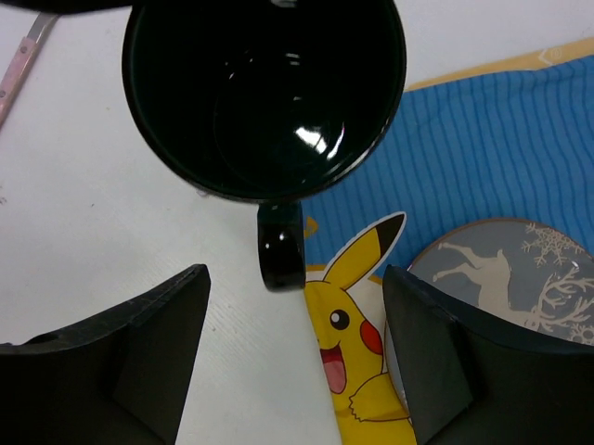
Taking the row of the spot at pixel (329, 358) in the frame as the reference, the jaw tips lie above it.
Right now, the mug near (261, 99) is 86 mm from the gripper tips.
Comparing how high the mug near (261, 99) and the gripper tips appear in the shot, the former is higher.
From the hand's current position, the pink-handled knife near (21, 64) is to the left.
